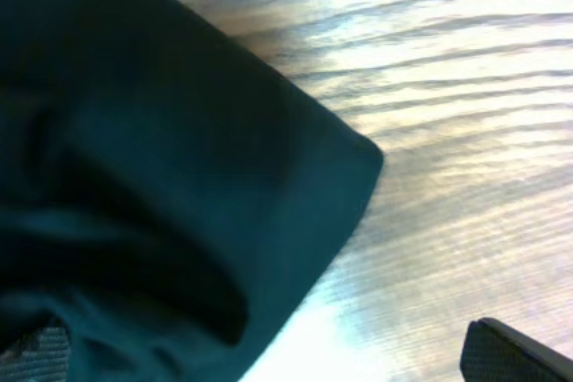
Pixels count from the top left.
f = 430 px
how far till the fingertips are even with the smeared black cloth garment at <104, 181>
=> approximately 1.7 inches
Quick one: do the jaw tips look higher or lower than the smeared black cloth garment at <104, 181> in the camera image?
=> lower
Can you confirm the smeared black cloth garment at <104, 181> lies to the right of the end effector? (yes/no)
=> no
